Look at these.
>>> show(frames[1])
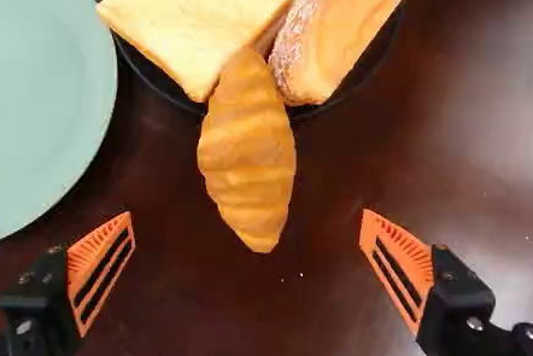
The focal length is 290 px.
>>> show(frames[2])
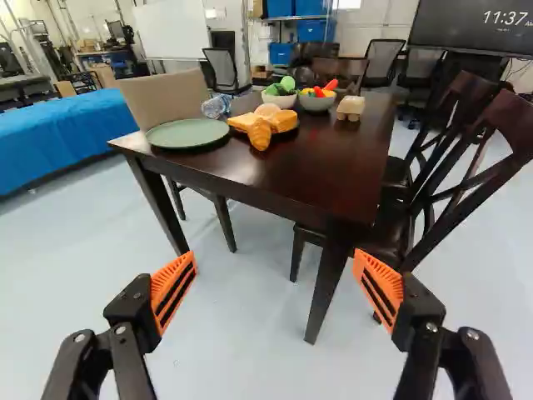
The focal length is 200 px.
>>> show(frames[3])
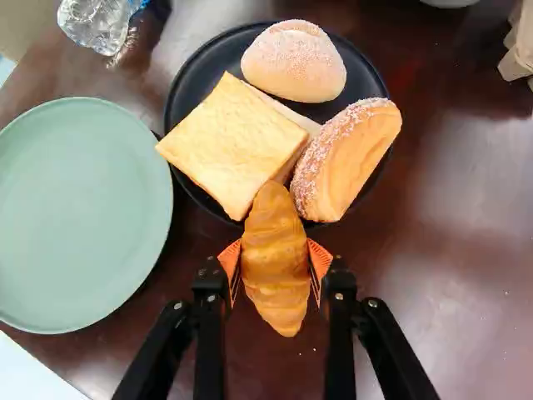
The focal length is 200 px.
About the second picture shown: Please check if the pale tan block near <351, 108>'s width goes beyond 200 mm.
no
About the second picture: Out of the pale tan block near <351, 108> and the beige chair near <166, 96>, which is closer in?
It's the pale tan block.
